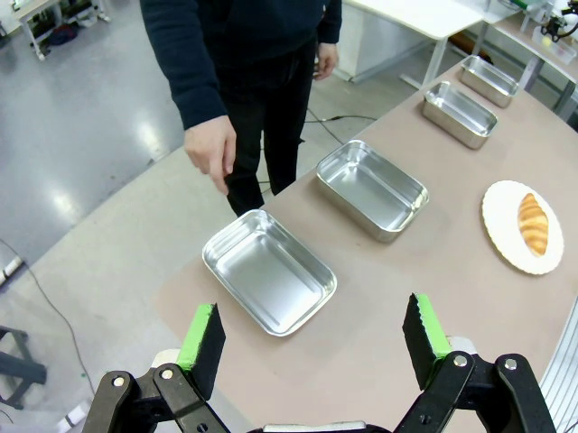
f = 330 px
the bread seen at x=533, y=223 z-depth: 53 centimetres
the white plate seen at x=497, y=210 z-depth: 57 centimetres
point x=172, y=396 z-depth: 8 centimetres
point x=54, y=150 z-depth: 188 centimetres
